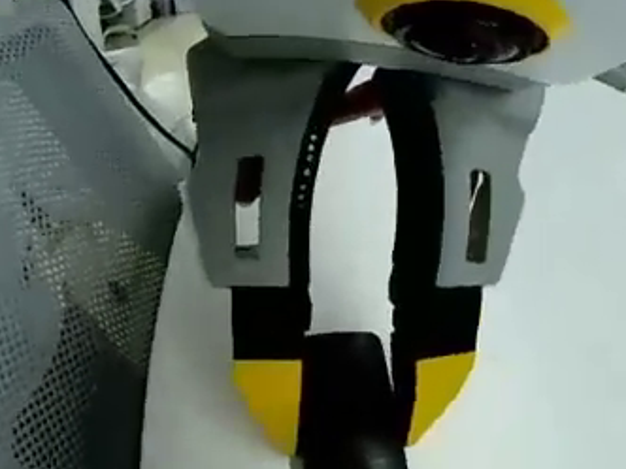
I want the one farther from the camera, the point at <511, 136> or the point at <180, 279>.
The point at <180, 279>
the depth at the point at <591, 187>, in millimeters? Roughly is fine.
299mm
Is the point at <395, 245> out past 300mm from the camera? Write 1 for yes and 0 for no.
0
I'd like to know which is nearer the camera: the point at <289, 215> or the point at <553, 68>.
The point at <553, 68>
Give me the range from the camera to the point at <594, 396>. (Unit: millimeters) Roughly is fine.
157mm
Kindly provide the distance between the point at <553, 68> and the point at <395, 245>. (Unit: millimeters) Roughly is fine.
79mm
